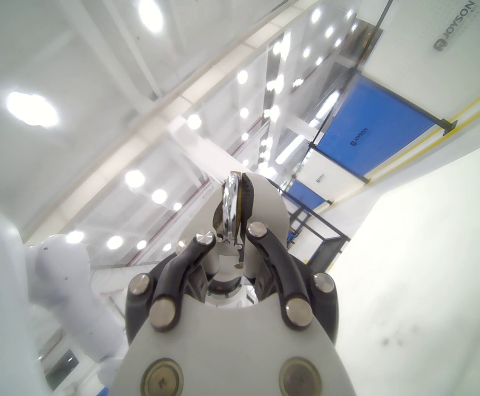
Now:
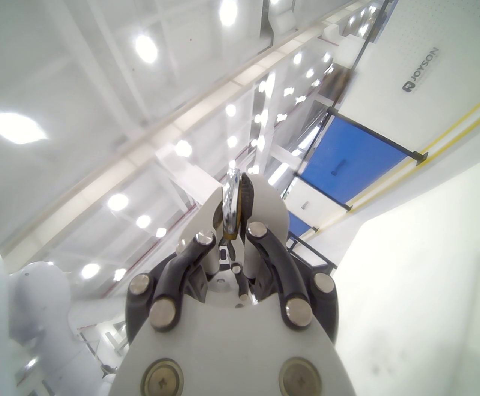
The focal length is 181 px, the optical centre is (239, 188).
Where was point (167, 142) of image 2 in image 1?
[178, 115]
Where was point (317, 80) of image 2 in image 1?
[338, 39]
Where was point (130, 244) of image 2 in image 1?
[149, 217]
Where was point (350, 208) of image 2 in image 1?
[368, 181]
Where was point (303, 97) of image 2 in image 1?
[323, 59]
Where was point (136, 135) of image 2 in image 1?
[146, 109]
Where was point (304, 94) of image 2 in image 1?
[323, 55]
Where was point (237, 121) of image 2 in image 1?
[249, 89]
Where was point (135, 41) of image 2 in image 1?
[138, 6]
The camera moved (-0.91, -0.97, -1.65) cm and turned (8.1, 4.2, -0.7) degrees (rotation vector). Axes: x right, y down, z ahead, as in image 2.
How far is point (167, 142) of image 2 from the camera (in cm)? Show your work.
Match in image 1: (178, 115)
Lens distortion: small
With the camera's turn undone = (178, 115) rotated by (-8.1, -4.2, 0.7) degrees = (167, 141)
Parallax in y = 141 − 142 = -1 px, too small to triangulate
Depth by eye ≈ 280.7 cm
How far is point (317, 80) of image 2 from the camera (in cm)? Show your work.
Match in image 1: (338, 39)
Lens distortion: too large to triangulate
Depth by eye ≈ 545.9 cm
